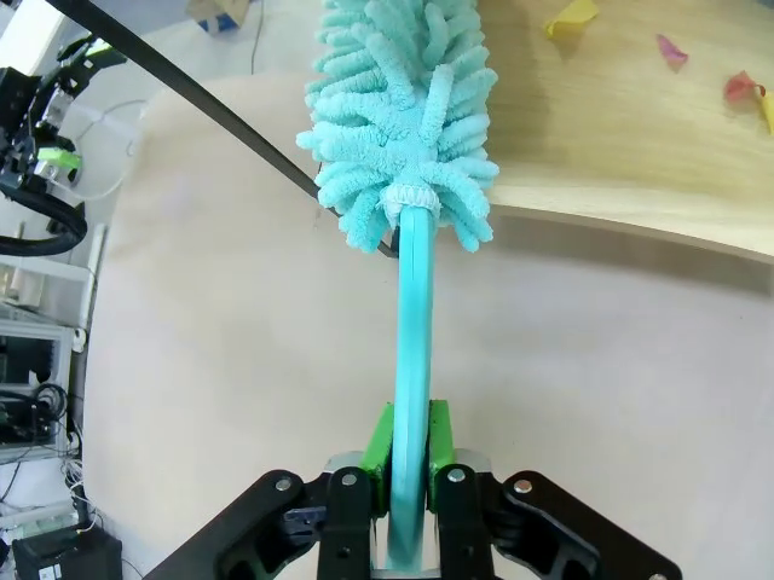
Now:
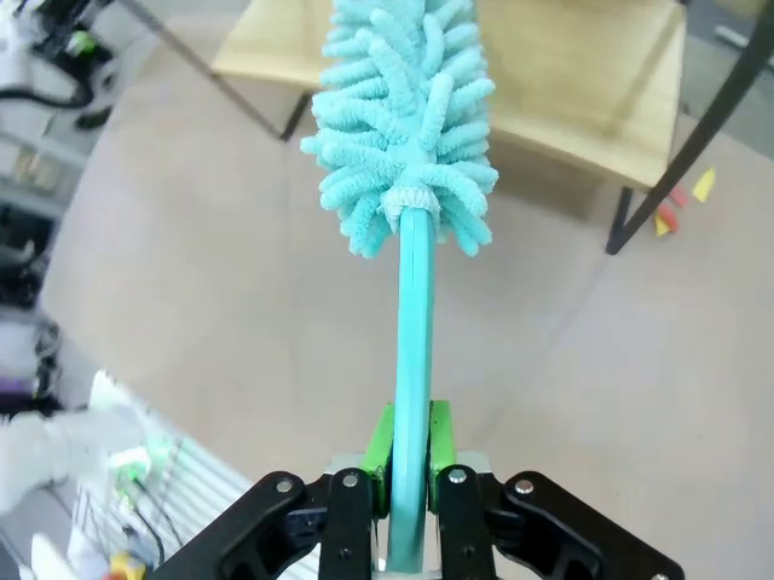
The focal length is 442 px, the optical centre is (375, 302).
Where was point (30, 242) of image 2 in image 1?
[33, 374]
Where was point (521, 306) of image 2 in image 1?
[746, 418]
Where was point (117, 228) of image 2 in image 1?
[152, 395]
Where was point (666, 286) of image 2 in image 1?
out of view
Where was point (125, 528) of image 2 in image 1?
out of view
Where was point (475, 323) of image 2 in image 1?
[703, 453]
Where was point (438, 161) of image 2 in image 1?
moved
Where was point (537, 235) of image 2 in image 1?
[750, 330]
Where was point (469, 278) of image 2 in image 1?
[690, 403]
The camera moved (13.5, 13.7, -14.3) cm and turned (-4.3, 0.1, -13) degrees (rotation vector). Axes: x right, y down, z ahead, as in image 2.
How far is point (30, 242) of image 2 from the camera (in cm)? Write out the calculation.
In image 1: (33, 374)
Lens distortion: too large to triangulate
Estimated depth ≈ 171.5 cm
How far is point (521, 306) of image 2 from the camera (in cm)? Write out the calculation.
In image 1: (746, 418)
Lens distortion: too large to triangulate
Estimated depth ≈ 41.2 cm
